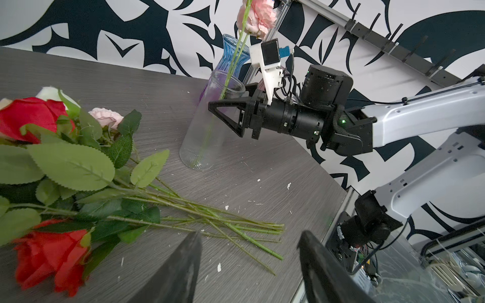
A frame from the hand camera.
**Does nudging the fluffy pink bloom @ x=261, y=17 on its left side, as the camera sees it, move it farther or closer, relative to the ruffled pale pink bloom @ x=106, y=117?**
Farther

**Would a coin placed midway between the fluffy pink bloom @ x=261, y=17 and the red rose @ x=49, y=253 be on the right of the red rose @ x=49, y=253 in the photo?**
Yes

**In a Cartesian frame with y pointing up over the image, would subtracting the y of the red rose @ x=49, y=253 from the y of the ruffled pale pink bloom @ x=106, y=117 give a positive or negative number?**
Positive

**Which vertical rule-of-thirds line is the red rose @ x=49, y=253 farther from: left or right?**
Right

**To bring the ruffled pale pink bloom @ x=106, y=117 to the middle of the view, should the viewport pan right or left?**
Left

